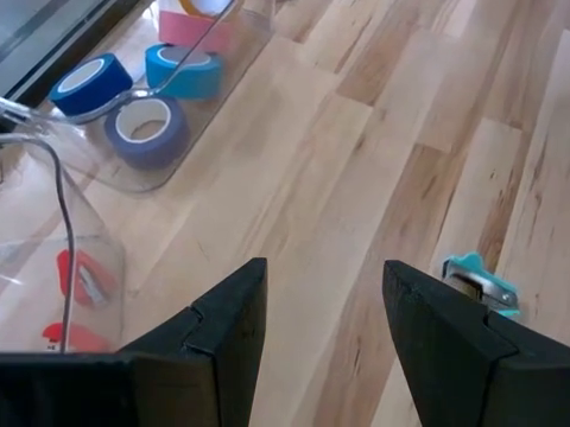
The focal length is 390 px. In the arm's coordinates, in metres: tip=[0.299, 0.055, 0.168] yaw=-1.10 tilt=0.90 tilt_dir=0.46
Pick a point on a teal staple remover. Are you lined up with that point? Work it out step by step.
Teal staple remover: pixel (480, 285)
Where the gripper would land, going straight down: (306, 377)
Gap right in the picture ≈ 0.116 m
Gap up in the picture ≈ 0.054 m
Picture right, in the arm's axes = (cos(yaw), sin(yaw)) = (cos(-1.10), sin(-1.10)) = (0.454, -0.891)
Picture up, in the arm's axes = (-sin(yaw), cos(yaw)) = (0.891, 0.454)
Move = gap right * picture right + gap up * picture up = 0.116 * (0.454, -0.891) + 0.054 * (0.891, 0.454) = (0.101, -0.079) m
Goal = tip + move = (0.299, 0.055) + (0.101, -0.079) = (0.400, -0.024) m
Length of the move = sqrt(0.101^2 + (-0.079)^2) = 0.128 m
Lined up (within 0.02 m)? 0.128 >= 0.02, so no
